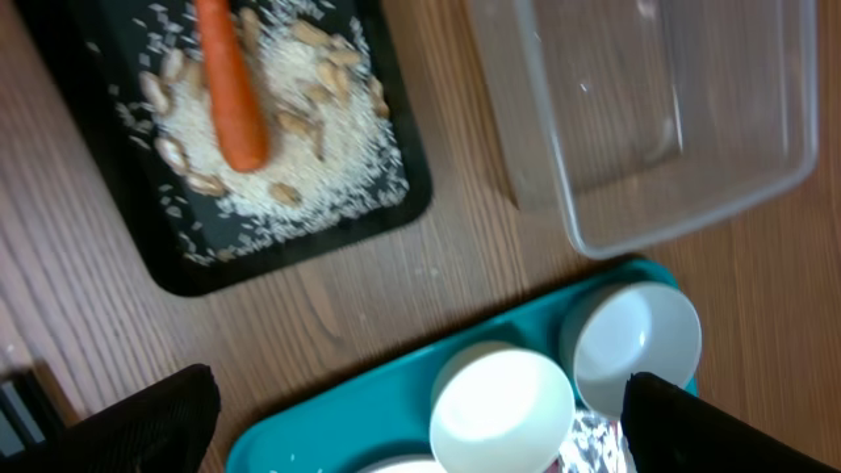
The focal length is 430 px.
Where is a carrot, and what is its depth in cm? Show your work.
Position in the image: (238, 117)
Endpoints: (209, 89), (248, 80)
Apparent span = √((248 − 209)² + (89 − 80)²) = 40 px
Physical span ≈ 2.4 cm
Depth = focal length × physical span ÷ apparent span = 430 × 2.4 ÷ 40 = 25.8 cm
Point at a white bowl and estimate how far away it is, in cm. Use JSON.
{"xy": [503, 411], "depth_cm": 37.6}
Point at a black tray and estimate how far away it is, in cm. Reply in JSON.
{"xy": [66, 21], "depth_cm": 25.0}
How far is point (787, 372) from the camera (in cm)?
46.3
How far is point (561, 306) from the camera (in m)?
0.370
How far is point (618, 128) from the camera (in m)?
0.354
